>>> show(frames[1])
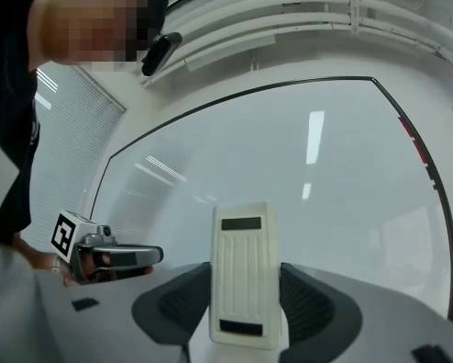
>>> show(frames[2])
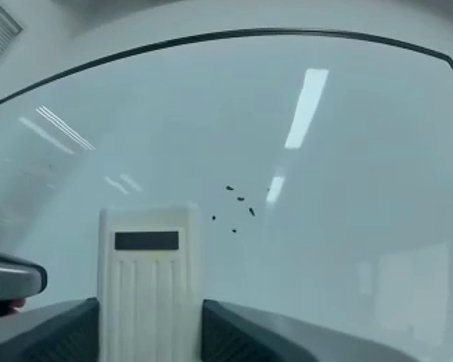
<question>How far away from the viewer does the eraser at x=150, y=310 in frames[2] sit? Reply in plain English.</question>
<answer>The photo places the eraser at x=150, y=310 in frames[2] at a depth of 8.0 cm.</answer>
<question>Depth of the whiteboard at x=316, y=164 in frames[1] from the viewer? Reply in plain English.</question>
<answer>The whiteboard at x=316, y=164 in frames[1] has a depth from the camera of 20.2 cm.</answer>
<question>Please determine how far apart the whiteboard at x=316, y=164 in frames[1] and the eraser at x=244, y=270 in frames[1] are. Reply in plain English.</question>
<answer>The distance of the whiteboard at x=316, y=164 in frames[1] from the eraser at x=244, y=270 in frames[1] is about 20.4 cm.</answer>
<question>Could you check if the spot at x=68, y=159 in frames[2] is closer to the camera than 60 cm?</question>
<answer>yes</answer>
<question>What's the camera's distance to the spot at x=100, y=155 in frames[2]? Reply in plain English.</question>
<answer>From where the picture was taken, the spot at x=100, y=155 in frames[2] is about 28.3 cm away.</answer>
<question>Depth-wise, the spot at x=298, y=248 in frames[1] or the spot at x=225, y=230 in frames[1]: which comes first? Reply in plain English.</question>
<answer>Of the two, the spot at x=298, y=248 in frames[1] and the spot at x=225, y=230 in frames[1], the one nearest the camera is the spot at x=225, y=230 in frames[1].</answer>
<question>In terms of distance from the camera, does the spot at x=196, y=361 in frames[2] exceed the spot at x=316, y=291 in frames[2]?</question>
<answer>no</answer>
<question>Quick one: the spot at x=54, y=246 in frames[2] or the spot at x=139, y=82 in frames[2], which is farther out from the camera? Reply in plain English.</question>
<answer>Looking at the spot at x=139, y=82 in frames[2] and the spot at x=54, y=246 in frames[2], the one further back is the spot at x=139, y=82 in frames[2].</answer>
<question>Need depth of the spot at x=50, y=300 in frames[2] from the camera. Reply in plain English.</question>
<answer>The spot at x=50, y=300 in frames[2] sits 19.5 cm from the camera.</answer>
